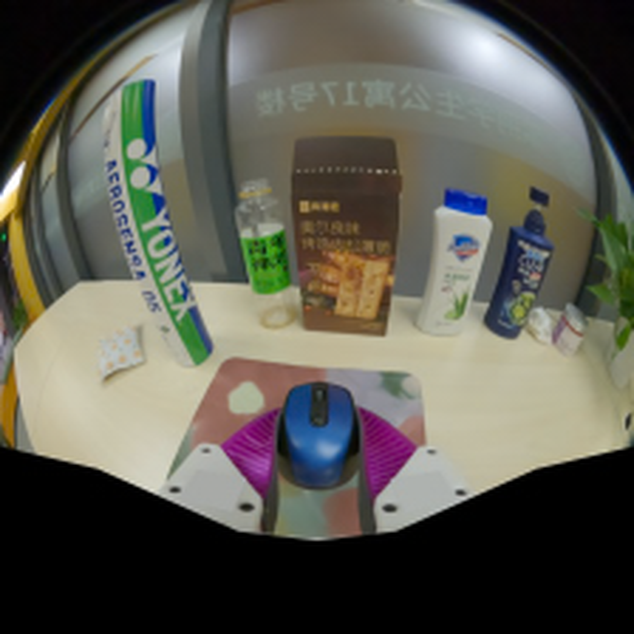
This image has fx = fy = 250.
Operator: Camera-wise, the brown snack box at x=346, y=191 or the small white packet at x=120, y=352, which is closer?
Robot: brown snack box
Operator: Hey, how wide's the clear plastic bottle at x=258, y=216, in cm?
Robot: 5.1
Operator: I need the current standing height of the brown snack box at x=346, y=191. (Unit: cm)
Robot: 24.8
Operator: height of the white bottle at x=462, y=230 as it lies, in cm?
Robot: 19.6
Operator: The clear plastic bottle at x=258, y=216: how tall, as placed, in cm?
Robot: 20.3
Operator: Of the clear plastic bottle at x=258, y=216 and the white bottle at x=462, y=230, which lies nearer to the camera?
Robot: white bottle
